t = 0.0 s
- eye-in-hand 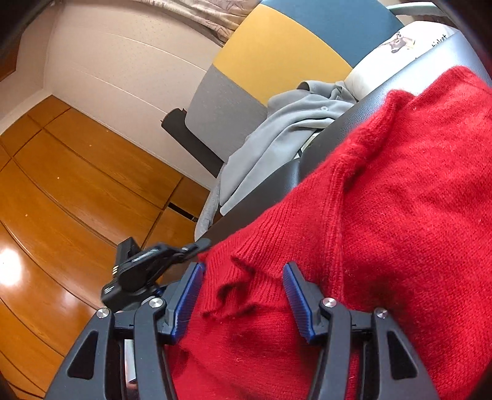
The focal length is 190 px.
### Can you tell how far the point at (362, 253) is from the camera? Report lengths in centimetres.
8 cm.

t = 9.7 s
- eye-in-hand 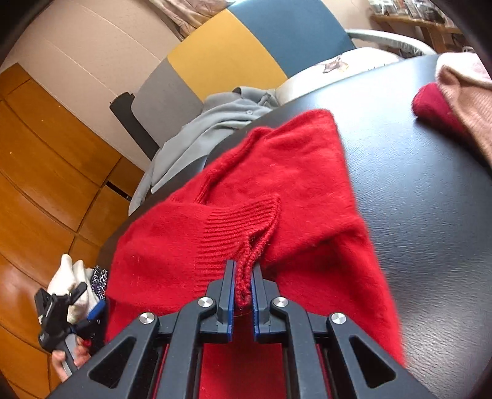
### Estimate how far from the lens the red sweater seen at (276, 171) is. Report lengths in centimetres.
18 cm.

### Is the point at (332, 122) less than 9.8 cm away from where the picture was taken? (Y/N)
N.

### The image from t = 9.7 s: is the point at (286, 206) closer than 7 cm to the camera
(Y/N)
N.

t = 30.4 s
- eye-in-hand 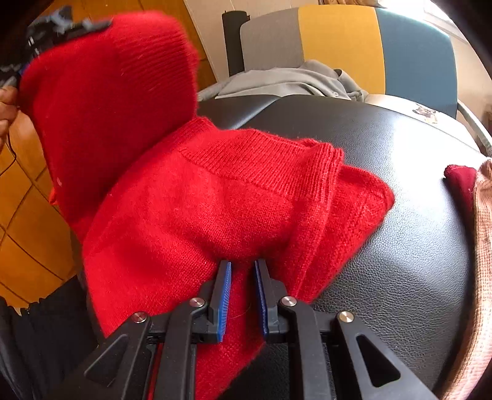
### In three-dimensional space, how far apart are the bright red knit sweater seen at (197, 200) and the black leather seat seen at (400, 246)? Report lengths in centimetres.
16 cm.

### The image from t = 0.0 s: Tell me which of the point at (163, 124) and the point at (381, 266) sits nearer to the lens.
The point at (381, 266).

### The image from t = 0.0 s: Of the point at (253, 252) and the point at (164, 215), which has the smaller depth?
The point at (253, 252).

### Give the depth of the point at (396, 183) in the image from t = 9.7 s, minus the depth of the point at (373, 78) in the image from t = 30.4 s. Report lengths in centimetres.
-37 cm.

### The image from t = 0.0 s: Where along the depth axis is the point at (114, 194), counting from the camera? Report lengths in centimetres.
101 cm.

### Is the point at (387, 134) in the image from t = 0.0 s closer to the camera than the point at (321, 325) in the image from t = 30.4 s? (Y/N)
N.

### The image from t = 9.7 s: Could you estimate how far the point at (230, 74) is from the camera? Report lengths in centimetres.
64 cm.

